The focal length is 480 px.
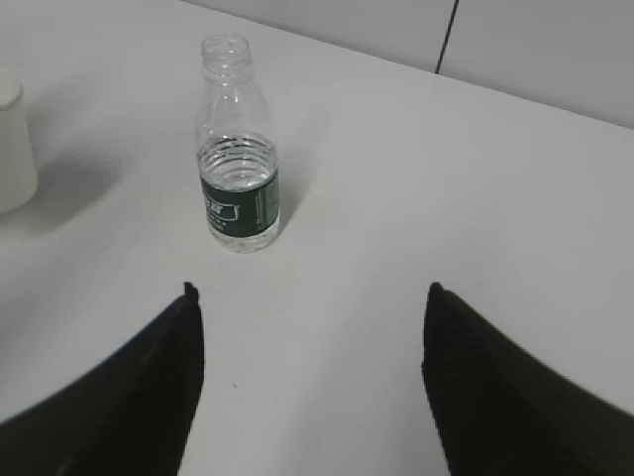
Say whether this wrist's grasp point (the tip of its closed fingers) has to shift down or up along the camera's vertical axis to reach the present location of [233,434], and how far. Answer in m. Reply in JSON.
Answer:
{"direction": "down", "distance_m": 0.111}

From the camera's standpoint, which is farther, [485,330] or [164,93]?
[164,93]

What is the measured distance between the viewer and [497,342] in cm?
9.2

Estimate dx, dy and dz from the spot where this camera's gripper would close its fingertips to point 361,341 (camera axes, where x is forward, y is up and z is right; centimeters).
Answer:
(23.7, -6.4, 3.2)

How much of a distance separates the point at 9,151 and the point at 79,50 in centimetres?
28.2

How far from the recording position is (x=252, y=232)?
14.88 inches

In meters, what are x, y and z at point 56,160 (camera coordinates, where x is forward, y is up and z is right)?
(0.455, 0.056, -0.243)

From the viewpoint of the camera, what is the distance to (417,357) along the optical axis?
1.160 feet

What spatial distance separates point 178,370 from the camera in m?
0.10

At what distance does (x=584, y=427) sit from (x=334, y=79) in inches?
21.24

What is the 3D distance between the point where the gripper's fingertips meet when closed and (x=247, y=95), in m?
0.23

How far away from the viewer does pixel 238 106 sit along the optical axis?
1.037ft

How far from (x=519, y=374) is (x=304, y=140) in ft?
1.43

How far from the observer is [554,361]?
360 mm

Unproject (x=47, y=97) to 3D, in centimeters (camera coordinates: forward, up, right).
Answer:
(51.1, 12.8, -28.4)

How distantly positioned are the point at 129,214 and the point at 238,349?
0.525 feet

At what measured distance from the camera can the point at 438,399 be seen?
0.11 meters

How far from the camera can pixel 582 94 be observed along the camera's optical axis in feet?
1.78

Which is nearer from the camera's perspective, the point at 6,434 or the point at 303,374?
the point at 6,434

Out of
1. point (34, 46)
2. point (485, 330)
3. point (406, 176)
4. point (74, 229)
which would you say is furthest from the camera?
point (34, 46)

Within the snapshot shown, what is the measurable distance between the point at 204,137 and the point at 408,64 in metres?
0.36

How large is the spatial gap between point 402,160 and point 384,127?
0.05m

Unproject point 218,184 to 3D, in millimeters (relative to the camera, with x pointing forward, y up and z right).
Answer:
(341, 25, -71)

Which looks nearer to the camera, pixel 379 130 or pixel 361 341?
pixel 361 341

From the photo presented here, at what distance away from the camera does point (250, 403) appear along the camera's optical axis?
1.062ft

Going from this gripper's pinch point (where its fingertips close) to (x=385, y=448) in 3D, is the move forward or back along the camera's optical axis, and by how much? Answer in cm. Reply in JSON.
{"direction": "forward", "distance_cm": 19.0}

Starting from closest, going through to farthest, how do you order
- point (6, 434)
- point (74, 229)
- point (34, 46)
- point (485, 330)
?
point (6, 434) < point (485, 330) < point (74, 229) < point (34, 46)
